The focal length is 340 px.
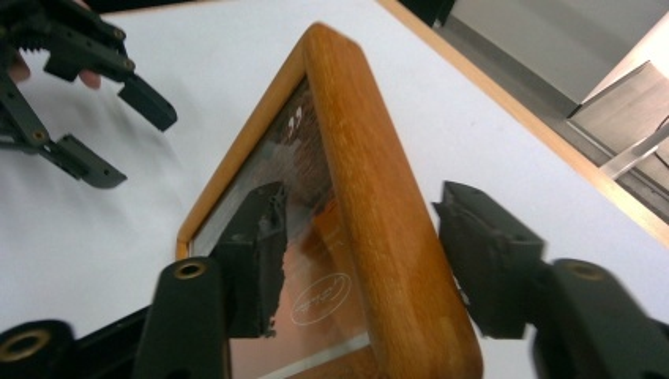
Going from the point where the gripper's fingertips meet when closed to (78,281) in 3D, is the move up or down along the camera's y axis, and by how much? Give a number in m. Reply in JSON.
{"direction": "down", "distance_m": 0.050}

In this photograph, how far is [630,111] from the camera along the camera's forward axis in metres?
1.52

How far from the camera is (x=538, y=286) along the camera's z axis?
67 millimetres

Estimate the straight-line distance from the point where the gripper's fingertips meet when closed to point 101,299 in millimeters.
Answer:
183

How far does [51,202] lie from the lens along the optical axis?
0.23 m

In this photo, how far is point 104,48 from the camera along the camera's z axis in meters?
0.22

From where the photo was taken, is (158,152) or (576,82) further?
(576,82)

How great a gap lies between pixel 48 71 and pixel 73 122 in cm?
4.6

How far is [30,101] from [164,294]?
31.1cm

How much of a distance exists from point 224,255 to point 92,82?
24.3cm

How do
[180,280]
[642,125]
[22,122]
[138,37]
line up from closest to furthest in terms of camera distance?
1. [180,280]
2. [22,122]
3. [138,37]
4. [642,125]

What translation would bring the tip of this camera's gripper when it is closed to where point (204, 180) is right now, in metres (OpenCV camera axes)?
(-0.107, -0.013, 0.148)

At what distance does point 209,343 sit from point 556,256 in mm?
300

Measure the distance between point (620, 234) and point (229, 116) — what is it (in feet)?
1.18

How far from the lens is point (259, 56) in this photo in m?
0.35

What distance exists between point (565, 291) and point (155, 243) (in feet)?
0.76

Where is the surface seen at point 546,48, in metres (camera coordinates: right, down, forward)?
(0.885, -0.586, 1.415)

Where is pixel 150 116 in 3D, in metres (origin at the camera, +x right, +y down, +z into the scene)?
(-0.133, -0.053, 0.249)

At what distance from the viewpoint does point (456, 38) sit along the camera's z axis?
5.207 feet

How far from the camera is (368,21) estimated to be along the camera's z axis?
42.9 centimetres

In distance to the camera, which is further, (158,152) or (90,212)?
(158,152)

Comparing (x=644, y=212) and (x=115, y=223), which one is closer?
(x=115, y=223)

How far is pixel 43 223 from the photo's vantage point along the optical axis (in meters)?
0.22

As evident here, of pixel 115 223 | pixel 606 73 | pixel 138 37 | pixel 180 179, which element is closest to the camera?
pixel 115 223

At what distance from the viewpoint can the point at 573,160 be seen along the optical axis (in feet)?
1.16

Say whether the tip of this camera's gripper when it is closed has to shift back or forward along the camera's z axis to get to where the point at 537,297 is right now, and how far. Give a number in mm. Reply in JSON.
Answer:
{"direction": "back", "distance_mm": 45}

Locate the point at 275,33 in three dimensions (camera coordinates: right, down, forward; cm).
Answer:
(-6.5, -17.2, 37.9)
